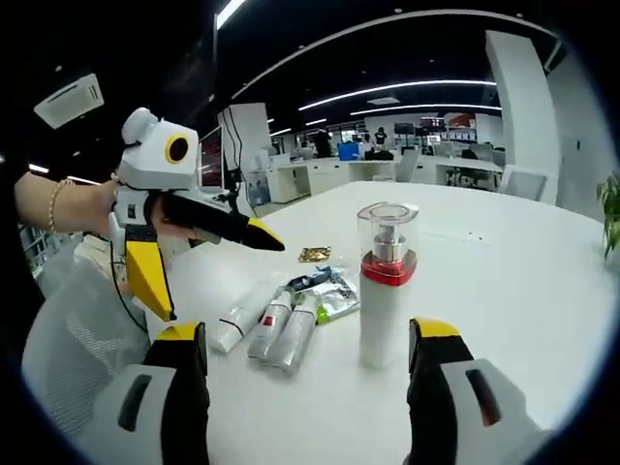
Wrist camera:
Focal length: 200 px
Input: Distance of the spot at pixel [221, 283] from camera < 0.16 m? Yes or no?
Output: No
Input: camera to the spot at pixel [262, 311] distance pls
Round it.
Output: 0.28 m
